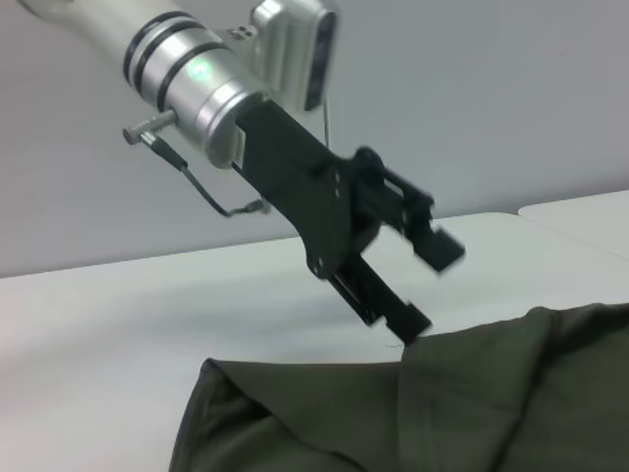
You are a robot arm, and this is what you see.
The camera is separated from the point at 54,363 by 597 mm.
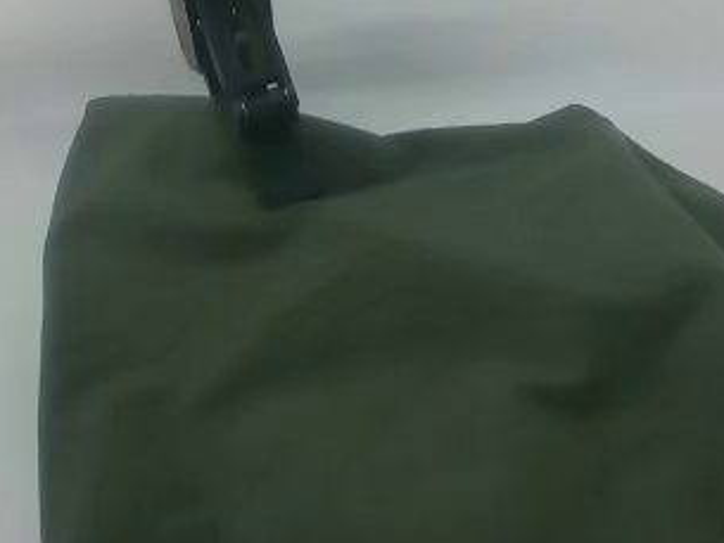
The camera is separated from the point at 195,380 by 412 mm.
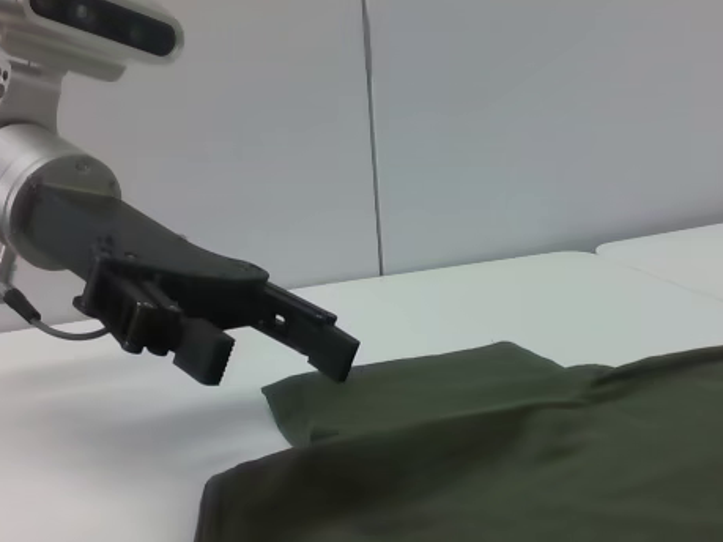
The camera is separated from the point at 66,331 by 783 mm.
